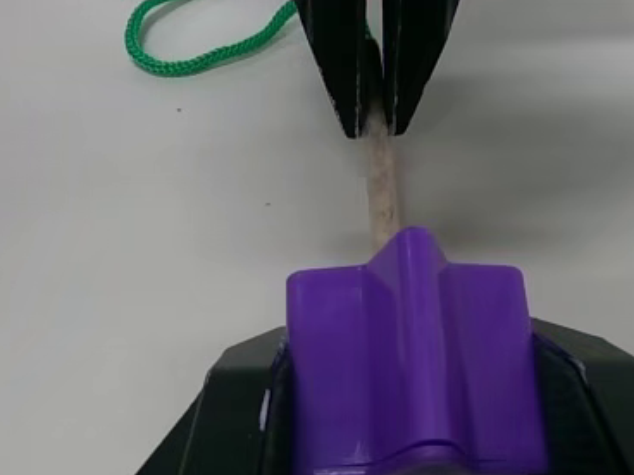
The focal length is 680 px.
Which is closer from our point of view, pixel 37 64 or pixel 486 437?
pixel 486 437

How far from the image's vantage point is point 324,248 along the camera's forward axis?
0.364 feet

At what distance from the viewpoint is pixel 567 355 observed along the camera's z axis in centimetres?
7.4

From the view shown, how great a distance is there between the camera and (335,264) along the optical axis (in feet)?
0.357

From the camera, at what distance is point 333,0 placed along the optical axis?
9.3 cm

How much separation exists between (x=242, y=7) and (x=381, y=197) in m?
0.060

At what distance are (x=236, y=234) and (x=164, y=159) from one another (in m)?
0.022

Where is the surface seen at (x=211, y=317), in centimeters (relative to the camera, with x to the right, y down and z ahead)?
(-1.7, 1.3, 10.8)

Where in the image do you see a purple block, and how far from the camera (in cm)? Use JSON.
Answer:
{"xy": [414, 377], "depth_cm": 7.0}

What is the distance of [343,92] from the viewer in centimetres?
10.1

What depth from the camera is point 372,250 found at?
10.8 cm

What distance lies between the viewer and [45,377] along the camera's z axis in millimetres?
105

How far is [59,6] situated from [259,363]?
0.354 ft

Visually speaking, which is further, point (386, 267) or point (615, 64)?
point (615, 64)

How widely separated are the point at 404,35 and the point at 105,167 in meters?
0.060

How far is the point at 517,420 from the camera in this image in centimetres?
7.6

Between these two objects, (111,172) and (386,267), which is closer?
(386,267)

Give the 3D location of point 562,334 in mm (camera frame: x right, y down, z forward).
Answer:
(30, 12, 82)
